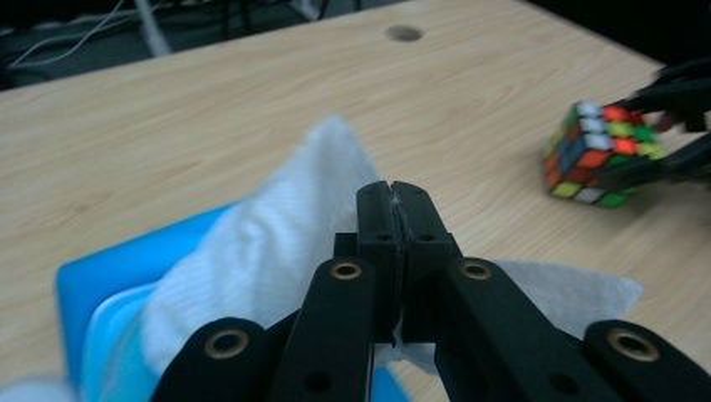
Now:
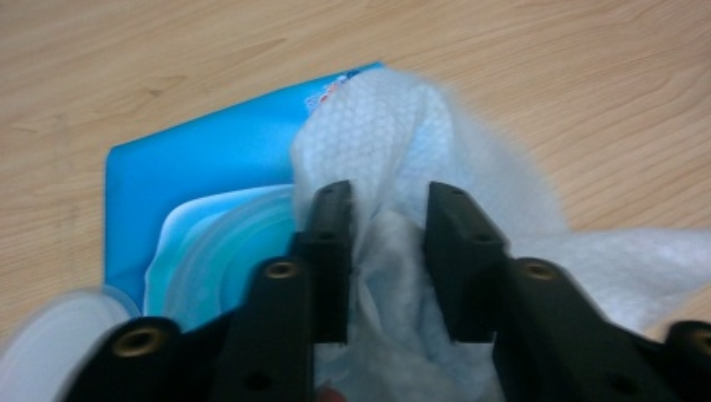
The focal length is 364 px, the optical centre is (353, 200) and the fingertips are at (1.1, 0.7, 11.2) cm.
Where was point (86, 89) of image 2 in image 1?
[8, 207]
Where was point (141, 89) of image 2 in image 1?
[67, 205]
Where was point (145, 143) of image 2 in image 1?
[88, 261]
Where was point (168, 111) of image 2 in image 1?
[93, 225]
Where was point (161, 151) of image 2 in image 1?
[105, 266]
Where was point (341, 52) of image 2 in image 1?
[247, 172]
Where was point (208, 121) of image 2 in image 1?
[143, 240]
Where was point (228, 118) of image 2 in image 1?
[160, 237]
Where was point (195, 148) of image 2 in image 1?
[133, 262]
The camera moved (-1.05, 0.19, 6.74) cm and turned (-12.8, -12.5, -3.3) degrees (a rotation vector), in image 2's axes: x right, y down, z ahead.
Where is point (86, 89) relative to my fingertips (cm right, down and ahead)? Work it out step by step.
Same point in image 1: (8, 207)
Lens distortion: small
With the camera's turn undone = (8, 207) rotated by (12.8, 12.5, 3.3) degrees = (131, 114)
Shift in x = 131 - 86 = 45 px
Pixels from centre = 131 - 353 = -222 px
Depth = (focal length * move right - pixels from centre * move ahead) / shift = (364 * (-1.05) - (-222) * 6.74) / 45 = (-382.2 - (-1496.28)) / 45 = 1114.08 / 45 = 24.8 cm
Right of the camera ~ -18.4 cm
Down from the camera ~ -7.7 cm
Offset = (right, down, depth) - fingertips = (-18.4, -7.7, 24.8) - (1.1, 0.7, 11.2) = (-19.5, -8.4, 13.6) cm
Between the fingers? no
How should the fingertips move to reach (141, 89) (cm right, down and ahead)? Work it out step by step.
Same point in image 1: (67, 205)
Lens distortion: small
With the camera's turn undone = (67, 205) rotated by (12.8, 12.5, 3.3) degrees = (175, 114)
Shift in x = 175 - 141 = 34 px
Pixels from centre = 175 - 353 = -178 px
Depth = (focal length * move right - pixels from centre * move ahead) / shift = (364 * (-1.05) - (-178) * 6.74) / 34 = (-382.2 - (-1199.72)) / 34 = 817.52 / 34 = 24.0 cm
Right of the camera ~ -14.1 cm
Down from the camera ~ -7.4 cm
Offset = (right, down, depth) - fingertips = (-14.1, -7.4, 24.0) - (1.1, 0.7, 11.2) = (-15.2, -8.1, 12.8) cm
Between the fingers? no
